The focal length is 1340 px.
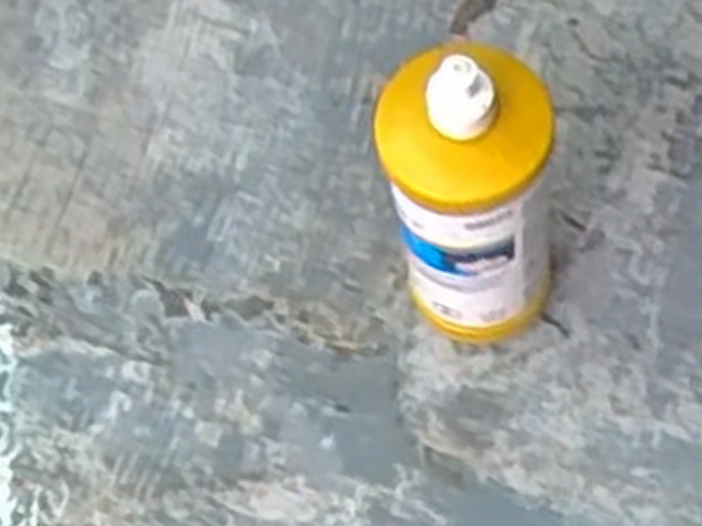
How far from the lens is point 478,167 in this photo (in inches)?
24.13

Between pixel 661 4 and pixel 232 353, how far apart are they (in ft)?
1.17

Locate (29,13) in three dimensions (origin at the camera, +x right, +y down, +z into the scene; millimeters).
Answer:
(-212, -165, 911)

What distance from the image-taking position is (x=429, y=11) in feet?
2.90

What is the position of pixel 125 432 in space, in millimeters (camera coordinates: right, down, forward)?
(-131, 100, 798)

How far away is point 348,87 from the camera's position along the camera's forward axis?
868 mm

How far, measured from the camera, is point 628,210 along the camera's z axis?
0.81 meters

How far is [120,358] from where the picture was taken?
2.684 ft

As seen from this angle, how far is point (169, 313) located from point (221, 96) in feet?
0.49

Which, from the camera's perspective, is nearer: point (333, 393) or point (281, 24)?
point (333, 393)

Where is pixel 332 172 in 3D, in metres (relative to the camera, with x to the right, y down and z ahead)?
(-0.012, -0.057, 0.848)

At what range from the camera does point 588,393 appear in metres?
0.78

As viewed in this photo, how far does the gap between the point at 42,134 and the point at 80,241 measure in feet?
0.27

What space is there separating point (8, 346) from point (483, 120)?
36.2 cm

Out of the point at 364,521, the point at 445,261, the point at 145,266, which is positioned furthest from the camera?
the point at 145,266

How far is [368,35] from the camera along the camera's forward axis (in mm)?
880

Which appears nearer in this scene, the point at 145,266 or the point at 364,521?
the point at 364,521

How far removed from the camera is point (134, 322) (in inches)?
32.46

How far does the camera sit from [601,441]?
763 mm

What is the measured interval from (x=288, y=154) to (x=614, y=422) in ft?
0.87

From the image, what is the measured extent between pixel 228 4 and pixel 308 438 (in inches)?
11.85

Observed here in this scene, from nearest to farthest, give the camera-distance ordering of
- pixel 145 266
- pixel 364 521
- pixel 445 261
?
pixel 445 261 → pixel 364 521 → pixel 145 266

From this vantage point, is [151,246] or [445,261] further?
[151,246]
